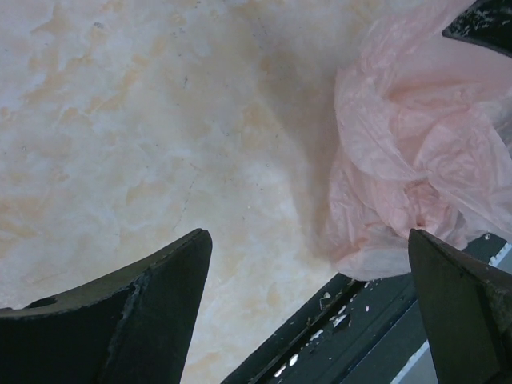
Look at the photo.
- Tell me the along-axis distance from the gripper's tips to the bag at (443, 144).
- Estimated 13.3 centimetres.
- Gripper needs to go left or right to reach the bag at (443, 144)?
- Right, as far as I can tell.
